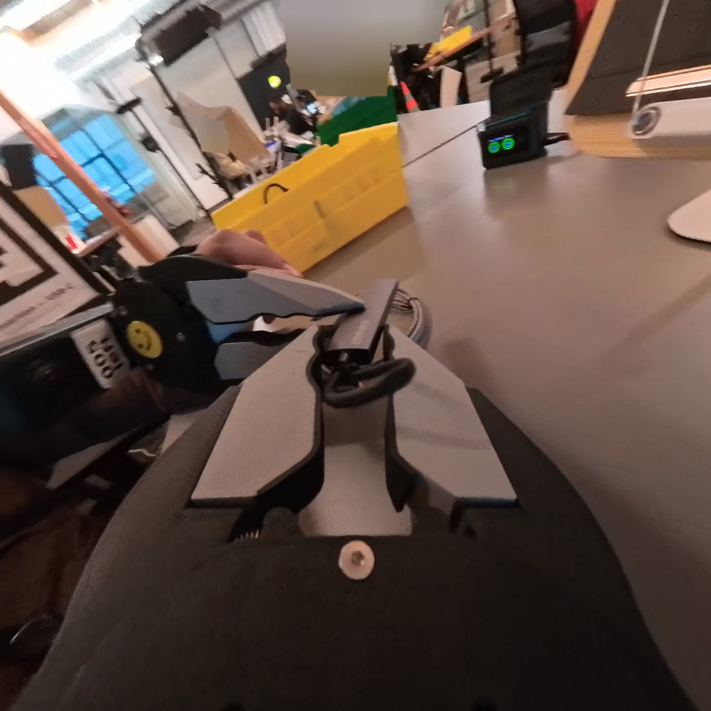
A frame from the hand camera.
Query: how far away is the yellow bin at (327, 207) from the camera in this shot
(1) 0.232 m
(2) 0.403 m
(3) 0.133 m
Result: 2
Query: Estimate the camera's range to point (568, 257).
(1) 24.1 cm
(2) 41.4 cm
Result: 1
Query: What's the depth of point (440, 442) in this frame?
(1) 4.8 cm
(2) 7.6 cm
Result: 2
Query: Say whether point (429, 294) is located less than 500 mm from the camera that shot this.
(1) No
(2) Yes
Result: 2
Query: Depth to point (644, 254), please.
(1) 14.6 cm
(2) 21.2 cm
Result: 2
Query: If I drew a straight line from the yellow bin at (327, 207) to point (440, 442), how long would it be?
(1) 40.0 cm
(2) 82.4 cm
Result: 1
